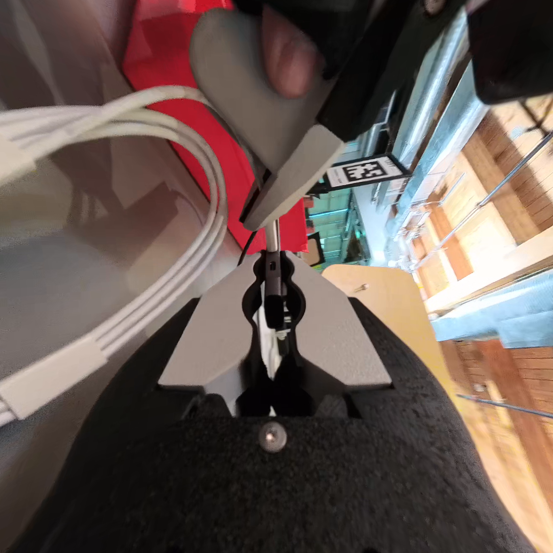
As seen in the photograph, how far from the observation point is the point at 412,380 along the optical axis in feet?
0.21

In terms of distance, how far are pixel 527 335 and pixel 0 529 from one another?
303.5 centimetres

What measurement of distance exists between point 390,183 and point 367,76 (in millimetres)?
5468

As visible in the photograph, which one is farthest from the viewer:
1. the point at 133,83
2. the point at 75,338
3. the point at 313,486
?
the point at 133,83

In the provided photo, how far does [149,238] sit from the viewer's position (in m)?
0.15

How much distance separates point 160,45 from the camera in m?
0.13

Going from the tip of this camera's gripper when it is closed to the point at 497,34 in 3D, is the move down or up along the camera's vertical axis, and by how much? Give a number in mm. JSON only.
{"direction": "up", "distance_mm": 95}

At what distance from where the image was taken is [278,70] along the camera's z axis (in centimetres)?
7.2

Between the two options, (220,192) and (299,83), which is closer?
(299,83)

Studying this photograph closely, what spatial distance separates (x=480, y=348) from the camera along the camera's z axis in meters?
3.44

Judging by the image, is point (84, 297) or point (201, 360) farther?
point (84, 297)

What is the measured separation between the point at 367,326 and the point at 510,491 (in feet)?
20.11

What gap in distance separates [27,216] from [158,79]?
0.12 metres

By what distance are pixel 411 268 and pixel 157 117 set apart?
18.569 ft

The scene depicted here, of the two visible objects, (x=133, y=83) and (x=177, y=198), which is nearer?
(x=133, y=83)

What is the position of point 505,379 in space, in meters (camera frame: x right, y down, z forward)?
(3.198, 1.435, 3.234)

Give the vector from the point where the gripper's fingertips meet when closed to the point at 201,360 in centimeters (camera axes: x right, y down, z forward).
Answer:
(-2.2, 4.0, -8.2)

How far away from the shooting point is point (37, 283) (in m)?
0.08

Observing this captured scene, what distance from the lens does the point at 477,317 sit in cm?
262.2

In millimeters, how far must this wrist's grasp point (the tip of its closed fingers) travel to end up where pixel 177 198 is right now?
103

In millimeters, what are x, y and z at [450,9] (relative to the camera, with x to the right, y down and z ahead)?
(46, -70, 61)

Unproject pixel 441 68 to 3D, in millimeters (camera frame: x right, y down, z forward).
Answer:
(2005, -2523, 2816)

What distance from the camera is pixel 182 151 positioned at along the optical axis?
195 millimetres

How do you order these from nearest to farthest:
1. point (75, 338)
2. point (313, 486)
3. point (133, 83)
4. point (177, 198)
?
point (313, 486), point (75, 338), point (133, 83), point (177, 198)

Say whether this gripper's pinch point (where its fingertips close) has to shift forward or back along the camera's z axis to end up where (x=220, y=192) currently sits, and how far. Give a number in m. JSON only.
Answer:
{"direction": "back", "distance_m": 0.047}

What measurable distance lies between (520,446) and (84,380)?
15.882ft

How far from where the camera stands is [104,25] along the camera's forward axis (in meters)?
0.14
